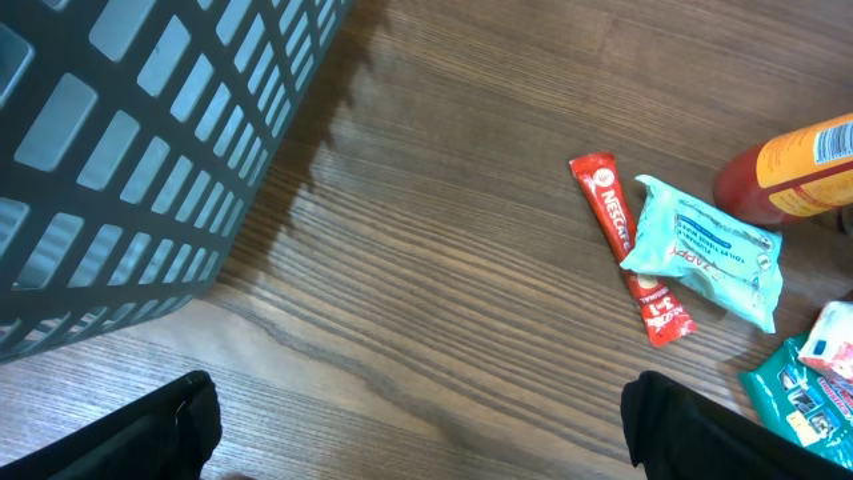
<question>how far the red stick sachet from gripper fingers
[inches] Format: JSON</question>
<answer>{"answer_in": 11.2}</answer>
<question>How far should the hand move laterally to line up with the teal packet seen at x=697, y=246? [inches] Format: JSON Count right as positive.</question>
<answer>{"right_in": 7.5}</answer>
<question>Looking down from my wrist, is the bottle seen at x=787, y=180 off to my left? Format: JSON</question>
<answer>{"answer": false}</answer>
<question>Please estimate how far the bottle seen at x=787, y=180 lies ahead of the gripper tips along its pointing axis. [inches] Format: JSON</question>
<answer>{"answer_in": 8.0}</answer>
